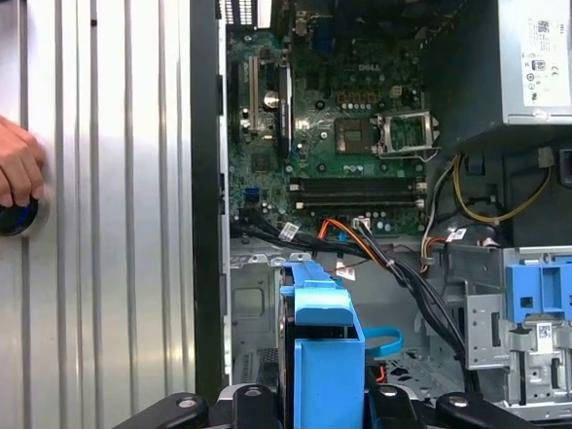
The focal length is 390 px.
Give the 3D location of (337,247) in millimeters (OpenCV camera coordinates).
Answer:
(52, 34, 391)

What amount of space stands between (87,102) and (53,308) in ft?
0.801

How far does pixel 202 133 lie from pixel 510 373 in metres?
0.314

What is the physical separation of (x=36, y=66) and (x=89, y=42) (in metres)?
0.068

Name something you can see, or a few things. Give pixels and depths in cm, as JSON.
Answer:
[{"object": "disk", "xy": [320, 354], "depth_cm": 10.8}]

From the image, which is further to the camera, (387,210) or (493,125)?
(387,210)

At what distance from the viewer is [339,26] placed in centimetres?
39.5

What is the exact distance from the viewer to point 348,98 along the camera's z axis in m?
0.459

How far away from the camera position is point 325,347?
4.26 inches

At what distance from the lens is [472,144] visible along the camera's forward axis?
1.327 ft

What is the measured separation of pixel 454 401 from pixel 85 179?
0.456 meters

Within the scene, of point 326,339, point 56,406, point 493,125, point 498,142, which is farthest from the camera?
point 56,406

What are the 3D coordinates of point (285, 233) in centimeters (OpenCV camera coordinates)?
(0.0, 1.9, 37.8)

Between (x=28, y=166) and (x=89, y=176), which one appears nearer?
(x=28, y=166)

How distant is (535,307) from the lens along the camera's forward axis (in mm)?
305

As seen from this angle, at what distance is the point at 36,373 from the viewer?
17.22 inches

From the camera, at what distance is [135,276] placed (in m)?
0.452

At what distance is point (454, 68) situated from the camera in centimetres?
40.1
